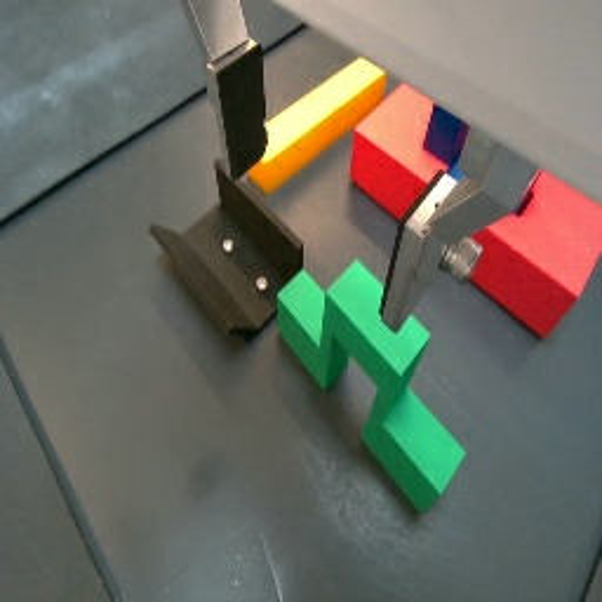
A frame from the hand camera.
Q1. Let me know the depth of the black L-shaped fixture at column 231, row 266. Report lengths in m. Format: JSON
A1. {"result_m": 0.362}

Q2. Let me know the depth of pixel column 313, row 99. Report lengths in m. Format: JSON
A2. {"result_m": 0.428}

Q3. Let me know the depth of pixel column 506, row 205. Report lengths in m. Format: JSON
A3. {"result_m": 0.093}

Q4. Let me know the depth of pixel column 116, row 502. Report lengths in m. Format: JSON
A4. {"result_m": 0.273}

Q5. Let me know the depth of pixel column 436, row 288. Report lengths in m. Format: JSON
A5. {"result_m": 0.358}

